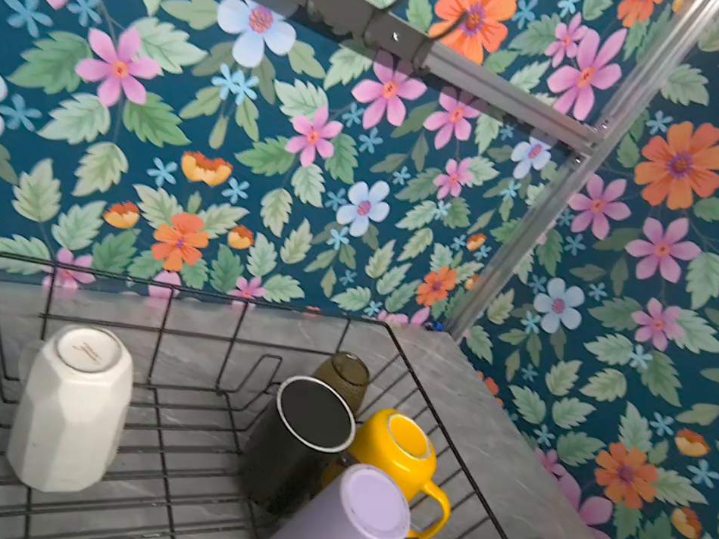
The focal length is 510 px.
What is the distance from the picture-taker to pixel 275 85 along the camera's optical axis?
59.1cm

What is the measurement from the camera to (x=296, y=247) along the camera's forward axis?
2.462 ft

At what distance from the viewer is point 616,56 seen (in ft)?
2.66

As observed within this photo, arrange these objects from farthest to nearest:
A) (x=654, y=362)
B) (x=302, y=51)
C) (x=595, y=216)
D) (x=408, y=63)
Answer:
(x=595, y=216) → (x=654, y=362) → (x=408, y=63) → (x=302, y=51)

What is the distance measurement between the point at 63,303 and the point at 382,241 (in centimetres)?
46.8

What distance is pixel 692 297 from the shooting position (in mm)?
772

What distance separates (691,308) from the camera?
0.77 meters

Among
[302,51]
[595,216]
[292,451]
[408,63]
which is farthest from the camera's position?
[595,216]

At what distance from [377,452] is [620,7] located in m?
0.66

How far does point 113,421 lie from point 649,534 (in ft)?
2.54

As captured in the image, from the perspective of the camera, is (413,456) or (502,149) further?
(502,149)

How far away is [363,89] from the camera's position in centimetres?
64.9

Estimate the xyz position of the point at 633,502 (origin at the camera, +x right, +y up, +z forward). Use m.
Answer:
(0.407, -0.331, 0.789)

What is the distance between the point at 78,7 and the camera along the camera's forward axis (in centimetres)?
45.5

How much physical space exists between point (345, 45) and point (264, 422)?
0.41 m

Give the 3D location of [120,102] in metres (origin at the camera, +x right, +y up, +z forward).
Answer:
(-0.252, 0.162, 0.518)

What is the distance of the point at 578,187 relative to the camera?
2.990 feet

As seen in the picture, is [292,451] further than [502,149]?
No

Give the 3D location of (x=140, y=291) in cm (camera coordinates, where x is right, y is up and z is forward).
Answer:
(-29.2, -2.9, 64.8)

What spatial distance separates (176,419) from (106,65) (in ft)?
1.13

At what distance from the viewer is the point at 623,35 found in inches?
31.06

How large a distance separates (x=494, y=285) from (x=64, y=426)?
31.62 inches

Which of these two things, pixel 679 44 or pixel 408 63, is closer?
pixel 408 63
